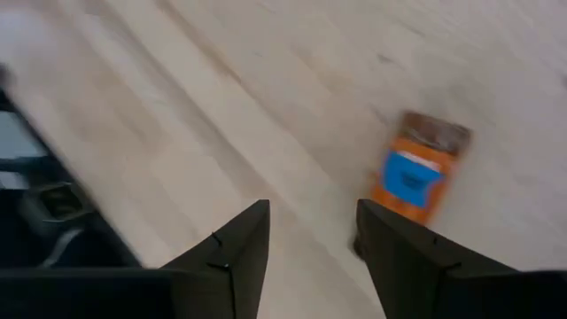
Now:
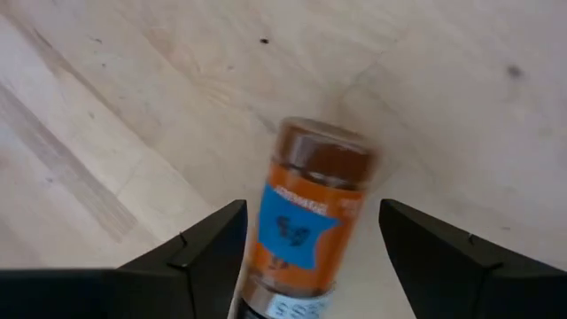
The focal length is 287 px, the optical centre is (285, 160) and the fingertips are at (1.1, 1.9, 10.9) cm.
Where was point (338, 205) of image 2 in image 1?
[445, 165]
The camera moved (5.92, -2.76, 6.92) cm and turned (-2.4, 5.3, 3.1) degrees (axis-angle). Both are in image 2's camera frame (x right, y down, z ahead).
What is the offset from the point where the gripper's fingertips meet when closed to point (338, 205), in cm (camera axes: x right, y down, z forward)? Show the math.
Same point in image 1: (445, 165)
Lens distortion: small
With the camera's turn undone = (445, 165) rotated by (2.4, -5.3, -3.1) degrees = (412, 145)
Disparity in x = 412 − 338 = 74 px
Pixels from centre = 412 − 285 = 127 px
Depth = (focal length × move right − pixels from centre × move ahead) ÷ disparity = (287 × 5.92 − 127 × 6.92) ÷ 74 = (1699.04 − 878.84) ÷ 74 = 820.2 ÷ 74 = 11.1 cm
Right of the camera = (x − centre x) × depth ÷ focal length = (338 − 285) × 11.1 ÷ 287 = 2.0 cm
Down from the camera = (y − centre y) × depth ÷ focal length = (205 − 160) × 11.1 ÷ 287 = 1.7 cm
From the fingertips = (right, down, depth) − fingertips = (2.0, 1.7, 11.1) − (1.1, 1.9, 10.9) = (0.9, -0.2, 0.2) cm
Would the fingertips close on that exact spot? yes
